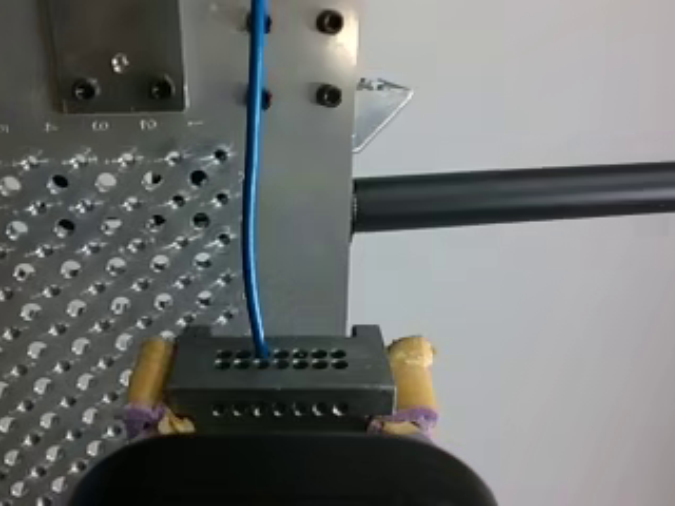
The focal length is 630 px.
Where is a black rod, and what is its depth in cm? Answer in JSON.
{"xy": [463, 199], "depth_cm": 34.3}
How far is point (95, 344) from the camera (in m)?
0.306
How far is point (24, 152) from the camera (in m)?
0.268
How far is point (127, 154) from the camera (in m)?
0.276
